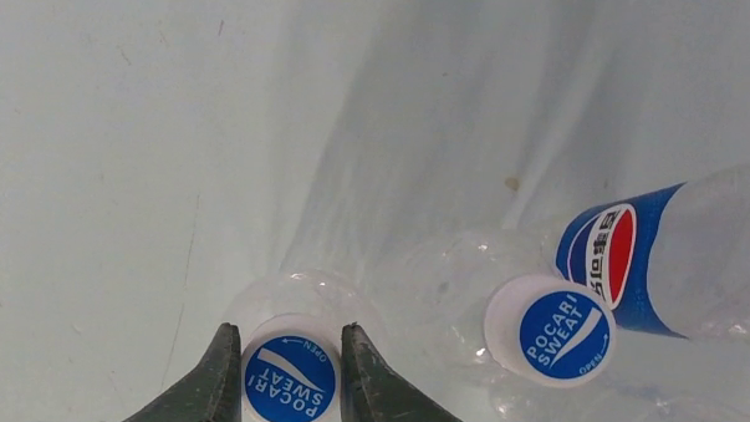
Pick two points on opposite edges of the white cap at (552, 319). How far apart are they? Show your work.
Actual span ~ 2.9 cm
Edge pixels: (533, 380), (566, 280)
Apparent span = sqrt((566 - 533)**2 + (380 - 280)**2) = 105 px
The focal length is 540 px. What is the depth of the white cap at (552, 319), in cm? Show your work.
Depth = focal length * actual span / apparent span = 540 * 2.9 / 105 = 14.9 cm
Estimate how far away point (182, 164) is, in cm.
35.5
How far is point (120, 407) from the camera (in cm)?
35.2
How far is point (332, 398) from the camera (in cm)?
13.6
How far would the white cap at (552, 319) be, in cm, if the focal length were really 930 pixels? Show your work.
Depth = focal length * actual span / apparent span = 930 * 2.9 / 105 = 25.7 cm
